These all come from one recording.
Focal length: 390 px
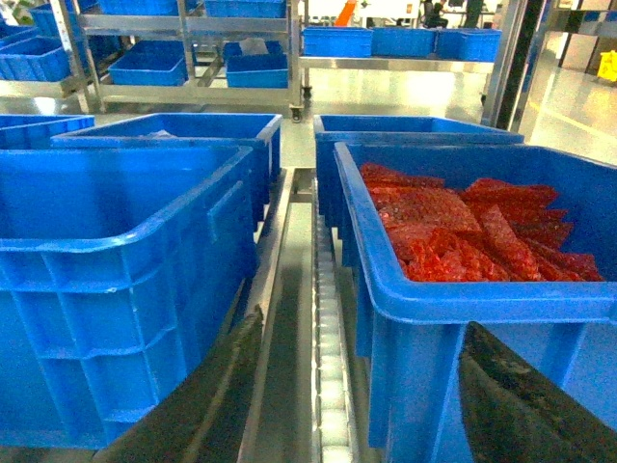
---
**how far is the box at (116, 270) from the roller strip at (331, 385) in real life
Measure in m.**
0.229

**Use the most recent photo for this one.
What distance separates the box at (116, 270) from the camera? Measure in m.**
0.225

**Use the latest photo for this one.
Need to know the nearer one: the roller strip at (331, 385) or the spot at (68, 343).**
spot at (68, 343)

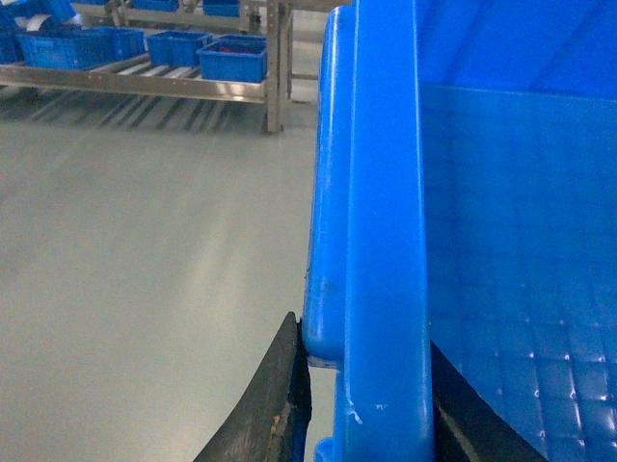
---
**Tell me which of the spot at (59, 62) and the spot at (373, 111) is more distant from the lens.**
spot at (59, 62)

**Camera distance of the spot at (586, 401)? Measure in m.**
0.221

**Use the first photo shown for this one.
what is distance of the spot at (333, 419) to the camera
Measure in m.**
0.332

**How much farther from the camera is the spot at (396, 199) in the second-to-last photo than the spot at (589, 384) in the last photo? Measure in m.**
0.335

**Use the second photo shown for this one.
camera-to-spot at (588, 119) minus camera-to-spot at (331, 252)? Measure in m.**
0.204

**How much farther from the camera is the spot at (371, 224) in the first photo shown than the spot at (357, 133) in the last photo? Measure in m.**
0.194

